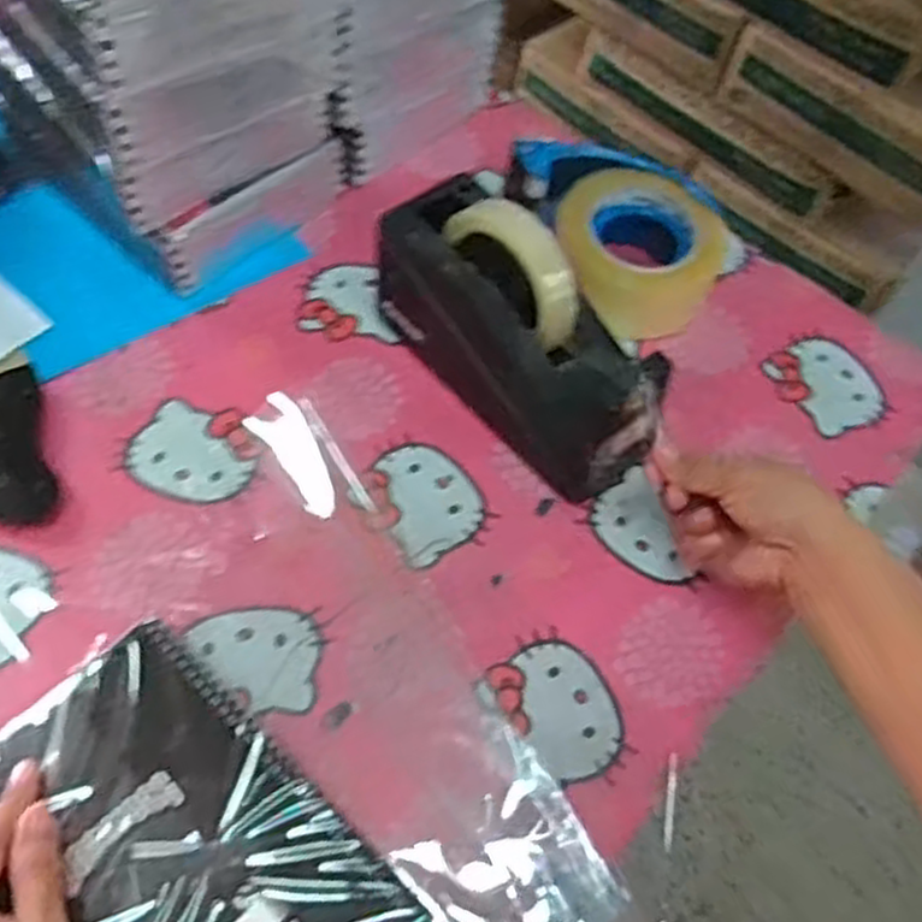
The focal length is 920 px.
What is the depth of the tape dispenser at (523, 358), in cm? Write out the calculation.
Endpoints: (403, 202), (641, 466)
Physical span ≈ 21.8 cm
Span in pixels = sqrt((641 - 403)^2 + (466 - 202)^2) = 355 px
Distance = focal length * physical span / span in pixels = 920 * 21.8 / 355 = 56.5 cm
